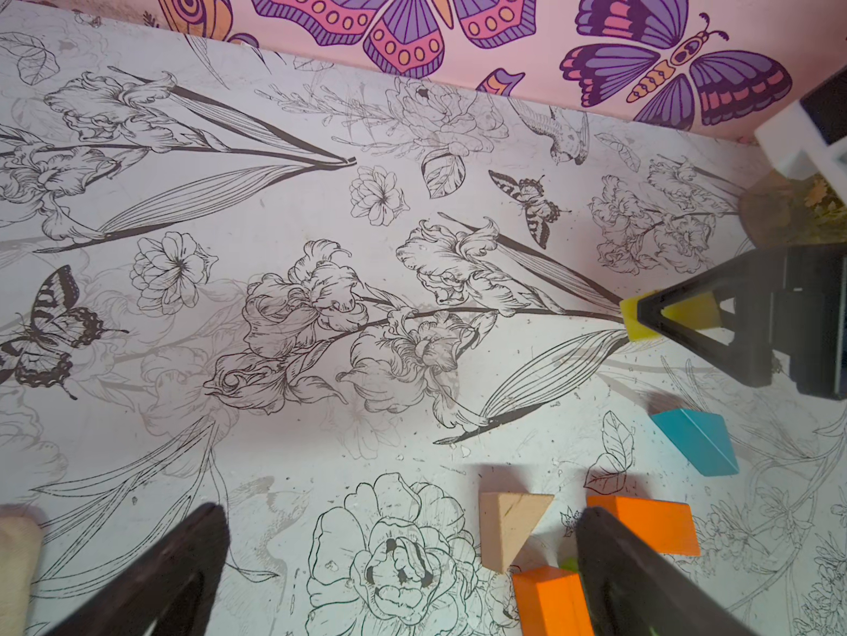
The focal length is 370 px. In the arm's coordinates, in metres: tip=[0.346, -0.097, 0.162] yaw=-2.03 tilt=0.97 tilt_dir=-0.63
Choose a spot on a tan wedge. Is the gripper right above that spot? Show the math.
Tan wedge: pixel (507, 524)
Where the gripper would land: (348, 525)
Gap right in the image ≈ 0.092 m
Gap up in the image ≈ 0.000 m
Image right, in the arm's axes = (cos(yaw), sin(yaw)) = (cos(-2.03), sin(-2.03)) = (-0.443, -0.896)
Image up, in the arm's axes = (-sin(yaw), cos(yaw)) = (0.896, -0.443)
Move = gap right × image right + gap up × image up = 0.092 × (-0.443, -0.896) + 0.000 × (0.896, -0.443) = (-0.041, -0.082) m
Target = tip + move = (0.346, -0.097) + (-0.041, -0.082) = (0.305, -0.179) m
Distance to move = √((-0.041)² + (-0.082)²) = 0.092 m
Lined up (within 0.02 m)? 0.092 ≥ 0.02, so no
